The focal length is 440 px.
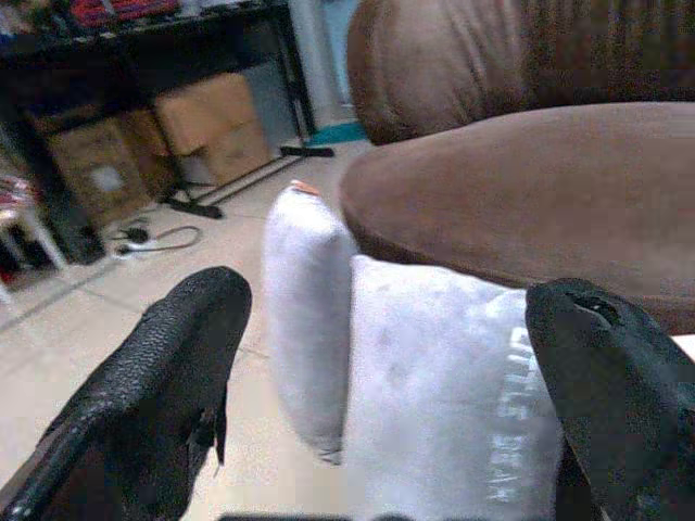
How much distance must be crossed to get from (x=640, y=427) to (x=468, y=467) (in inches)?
14.16

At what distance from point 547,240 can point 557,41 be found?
511 mm

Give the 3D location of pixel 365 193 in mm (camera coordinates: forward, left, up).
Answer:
(636, -22, 95)

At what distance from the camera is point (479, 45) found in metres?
0.787

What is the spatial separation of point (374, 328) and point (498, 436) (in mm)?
164

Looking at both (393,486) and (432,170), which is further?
(432,170)

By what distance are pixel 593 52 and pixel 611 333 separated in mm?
843

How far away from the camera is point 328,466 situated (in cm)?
69.9

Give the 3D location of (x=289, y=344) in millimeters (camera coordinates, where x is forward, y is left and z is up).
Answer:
(669, 92, -127)

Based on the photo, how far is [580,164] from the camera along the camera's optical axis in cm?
49.5

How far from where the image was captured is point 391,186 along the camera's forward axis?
606 mm

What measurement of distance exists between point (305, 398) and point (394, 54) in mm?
582

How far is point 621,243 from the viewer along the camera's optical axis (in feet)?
1.324

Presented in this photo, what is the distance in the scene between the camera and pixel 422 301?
17.20 inches

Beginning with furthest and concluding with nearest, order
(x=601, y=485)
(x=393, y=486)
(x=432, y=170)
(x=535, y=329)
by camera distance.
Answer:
(x=432, y=170) > (x=393, y=486) > (x=535, y=329) > (x=601, y=485)

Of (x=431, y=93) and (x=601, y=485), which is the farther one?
(x=431, y=93)

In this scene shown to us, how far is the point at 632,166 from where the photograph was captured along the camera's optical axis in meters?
0.468

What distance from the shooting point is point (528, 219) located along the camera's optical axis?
1.513ft

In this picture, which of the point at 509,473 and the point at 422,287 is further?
the point at 422,287

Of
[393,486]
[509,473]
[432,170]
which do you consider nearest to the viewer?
[509,473]

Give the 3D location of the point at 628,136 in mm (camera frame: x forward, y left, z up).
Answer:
(536, -338, 151)

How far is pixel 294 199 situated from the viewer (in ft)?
2.252

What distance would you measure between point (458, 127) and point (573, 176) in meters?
0.385
